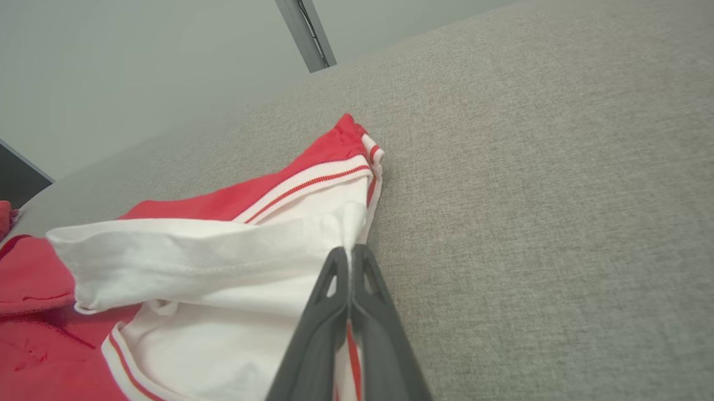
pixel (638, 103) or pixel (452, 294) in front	Pixel (452, 294).
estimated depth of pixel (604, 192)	14.0 cm.
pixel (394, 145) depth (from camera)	20.7 cm.
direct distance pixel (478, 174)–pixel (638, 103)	9.2 cm.
